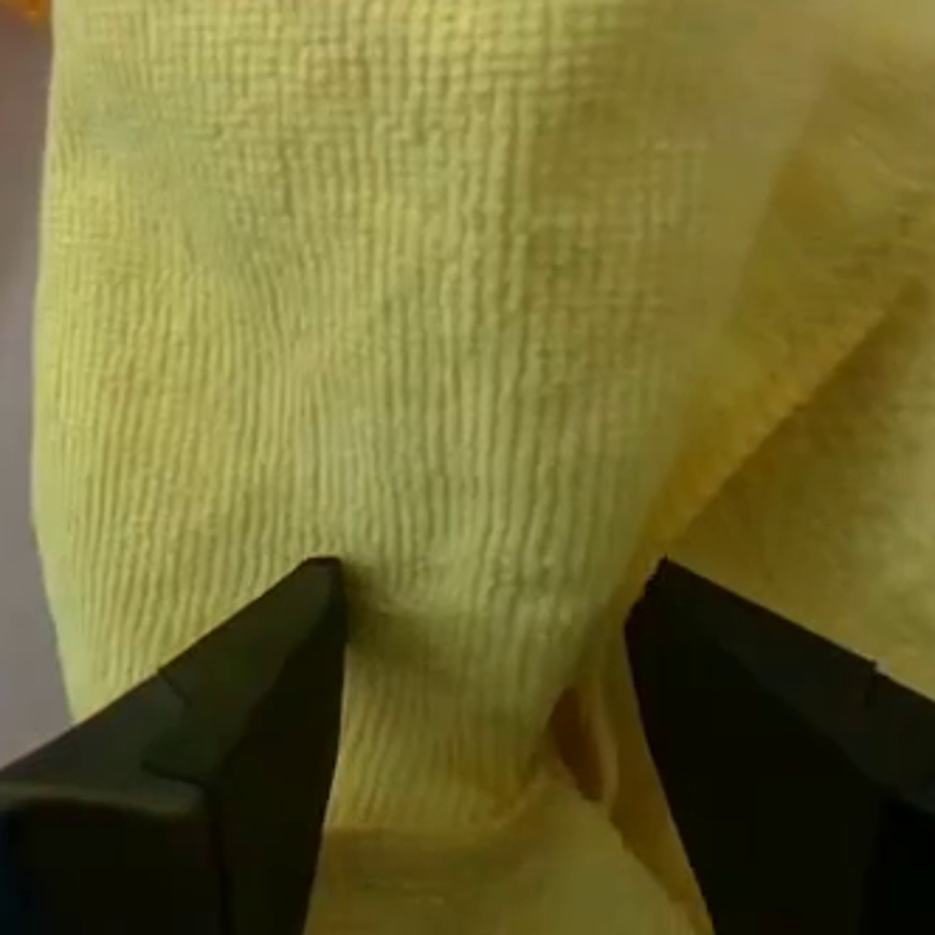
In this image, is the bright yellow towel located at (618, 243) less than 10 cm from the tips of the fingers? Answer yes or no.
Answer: yes
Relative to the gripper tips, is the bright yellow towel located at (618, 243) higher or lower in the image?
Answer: higher
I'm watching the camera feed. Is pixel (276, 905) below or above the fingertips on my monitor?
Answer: below
